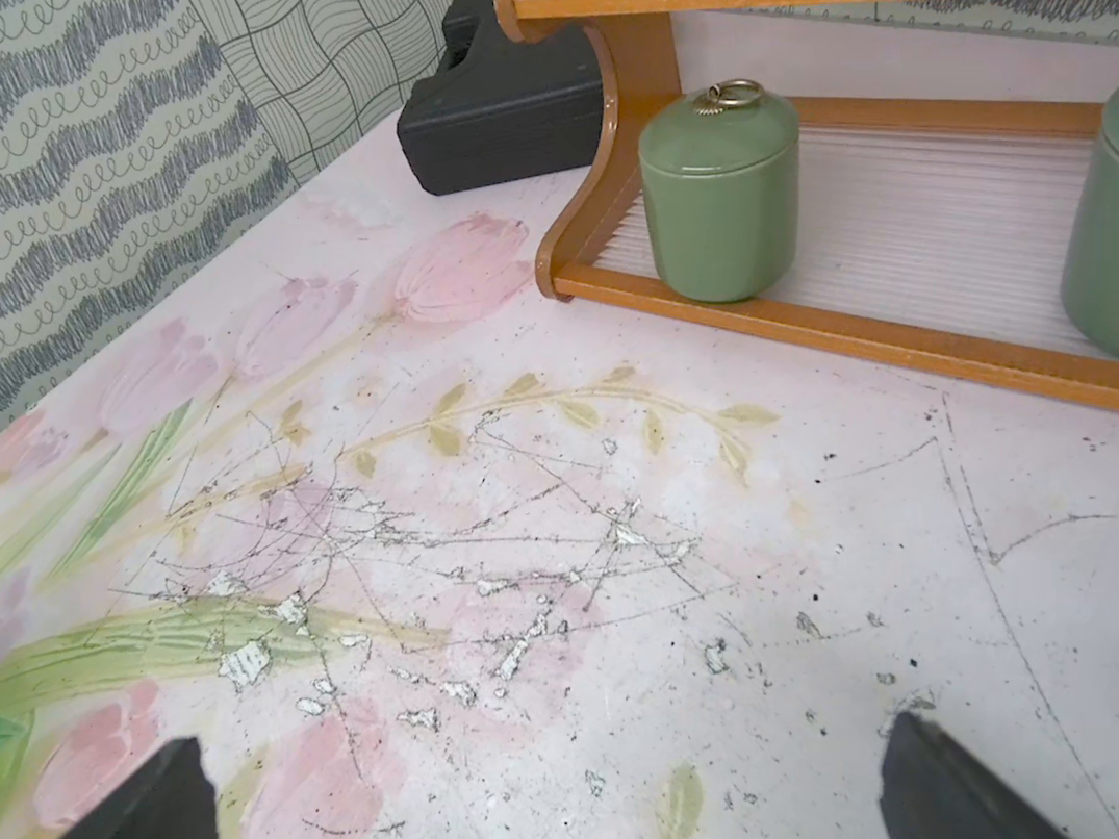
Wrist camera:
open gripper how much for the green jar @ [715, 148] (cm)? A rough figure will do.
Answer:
About 7 centimeters.
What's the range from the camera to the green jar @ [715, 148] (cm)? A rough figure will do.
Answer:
About 31 centimeters.
